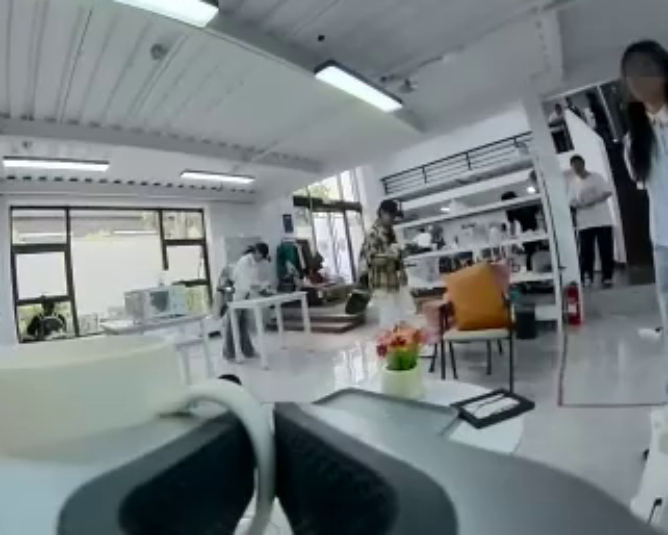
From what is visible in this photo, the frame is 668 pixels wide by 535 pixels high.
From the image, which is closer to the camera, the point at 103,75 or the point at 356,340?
the point at 103,75

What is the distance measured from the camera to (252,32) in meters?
1.96

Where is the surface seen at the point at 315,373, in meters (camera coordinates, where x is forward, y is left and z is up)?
(3.164, 0.169, -1.086)

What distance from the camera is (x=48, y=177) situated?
3454mm

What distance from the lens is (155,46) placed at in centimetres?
186.2

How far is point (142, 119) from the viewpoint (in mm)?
2823

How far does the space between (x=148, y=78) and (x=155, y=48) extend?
432 mm

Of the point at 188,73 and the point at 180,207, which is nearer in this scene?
the point at 188,73

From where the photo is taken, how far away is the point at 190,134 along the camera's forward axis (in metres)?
3.46

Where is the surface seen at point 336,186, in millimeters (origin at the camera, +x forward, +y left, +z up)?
(6292, -70, 1635)

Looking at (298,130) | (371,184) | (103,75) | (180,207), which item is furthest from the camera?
(371,184)

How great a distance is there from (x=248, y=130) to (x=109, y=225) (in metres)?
3.12

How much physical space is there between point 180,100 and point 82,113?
106.5 centimetres

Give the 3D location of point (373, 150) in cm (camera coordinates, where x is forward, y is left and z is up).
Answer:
(499.2, -68.2, 187.4)

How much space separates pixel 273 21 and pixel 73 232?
4573mm

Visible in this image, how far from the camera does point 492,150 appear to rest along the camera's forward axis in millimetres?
7856

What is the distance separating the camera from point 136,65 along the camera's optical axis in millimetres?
1996

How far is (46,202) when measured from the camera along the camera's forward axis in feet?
12.14

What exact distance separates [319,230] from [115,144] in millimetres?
3850

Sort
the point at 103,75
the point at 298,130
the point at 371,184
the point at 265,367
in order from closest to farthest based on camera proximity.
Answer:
1. the point at 103,75
2. the point at 265,367
3. the point at 298,130
4. the point at 371,184

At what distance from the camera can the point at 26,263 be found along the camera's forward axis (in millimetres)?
3435

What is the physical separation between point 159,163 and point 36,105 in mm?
2134

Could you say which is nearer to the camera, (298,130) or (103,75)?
(103,75)
